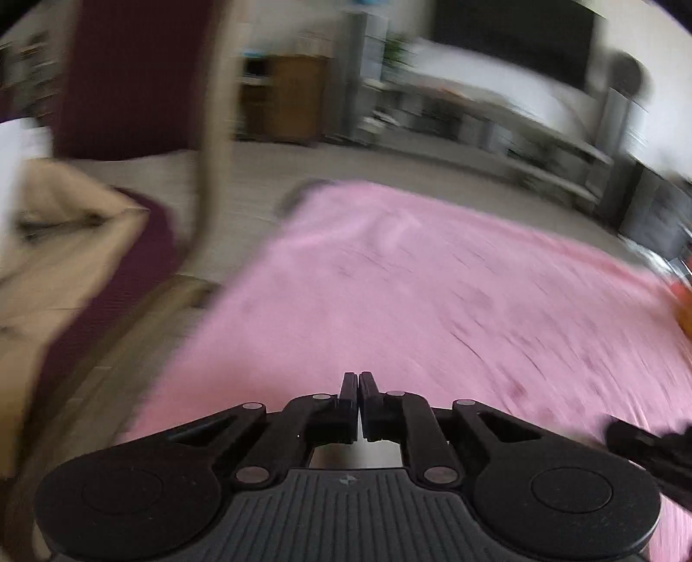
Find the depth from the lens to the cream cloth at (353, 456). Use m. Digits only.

0.150

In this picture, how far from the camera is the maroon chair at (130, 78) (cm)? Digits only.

21.7

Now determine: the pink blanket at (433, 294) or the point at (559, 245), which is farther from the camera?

point at (559, 245)

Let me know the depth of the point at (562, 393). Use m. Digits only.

0.196

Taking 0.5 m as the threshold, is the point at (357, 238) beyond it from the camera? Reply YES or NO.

NO

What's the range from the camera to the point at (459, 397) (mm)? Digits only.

189

